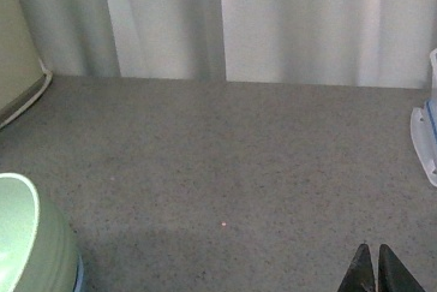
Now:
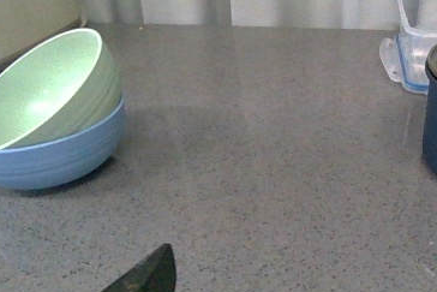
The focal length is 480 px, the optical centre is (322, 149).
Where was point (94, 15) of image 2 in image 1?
[60, 66]
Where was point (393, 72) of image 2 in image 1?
[432, 171]
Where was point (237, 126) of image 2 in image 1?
[240, 272]
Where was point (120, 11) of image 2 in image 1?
[93, 60]
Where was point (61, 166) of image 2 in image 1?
out of view
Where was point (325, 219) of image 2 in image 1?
out of view
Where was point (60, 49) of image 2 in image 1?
out of view
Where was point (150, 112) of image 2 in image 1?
[125, 242]
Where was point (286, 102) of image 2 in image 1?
[301, 223]
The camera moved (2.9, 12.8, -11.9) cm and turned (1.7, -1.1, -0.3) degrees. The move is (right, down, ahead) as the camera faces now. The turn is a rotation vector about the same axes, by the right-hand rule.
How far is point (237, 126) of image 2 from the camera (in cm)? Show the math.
Same point in image 1: (240, 272)
Lens distortion: small
With the camera's turn undone = (240, 272) rotated by (-1.7, 1.1, 0.3) degrees = (248, 286)
Disparity in y = 286 − 126 = 160 px
Pixels from centre = 286 − 149 = 137 px
Depth = (focal length × move down − pixels from centre × move ahead) / disparity = (480 × 12.8 − 137 × (-11.9)) / 160 = (6144 − (-1630.3)) / 160 = 7774.3 / 160 = 48.6 cm
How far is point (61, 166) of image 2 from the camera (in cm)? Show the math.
Same point in image 1: out of view, so can't triangulate
Estimated depth ≈ 35.6 cm
